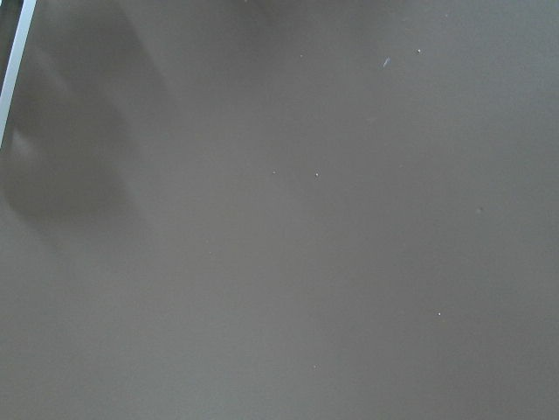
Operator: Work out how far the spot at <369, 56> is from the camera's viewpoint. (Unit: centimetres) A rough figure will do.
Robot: 39 centimetres.
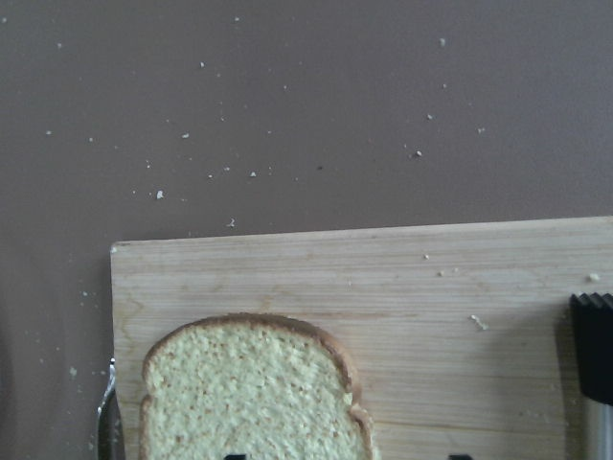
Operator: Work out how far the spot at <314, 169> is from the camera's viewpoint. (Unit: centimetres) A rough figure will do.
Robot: 23 centimetres.
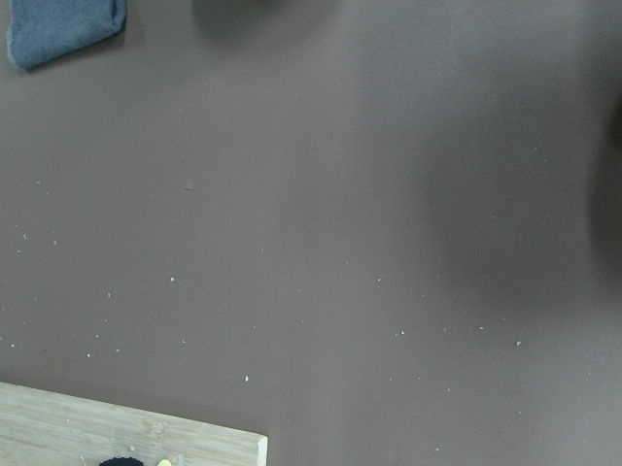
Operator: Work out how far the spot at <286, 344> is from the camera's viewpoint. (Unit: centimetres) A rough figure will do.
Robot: 34 centimetres.
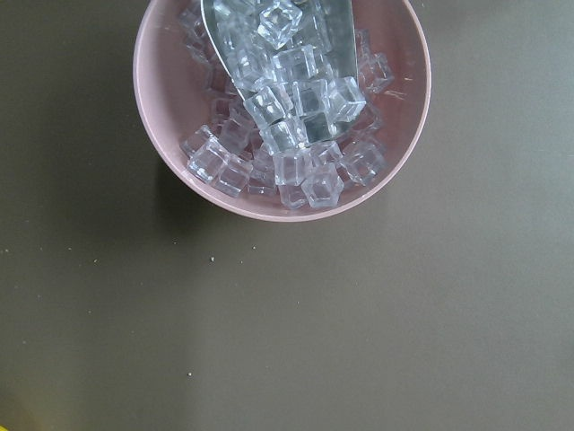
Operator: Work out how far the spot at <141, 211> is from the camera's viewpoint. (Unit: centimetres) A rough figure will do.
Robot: 36 centimetres.
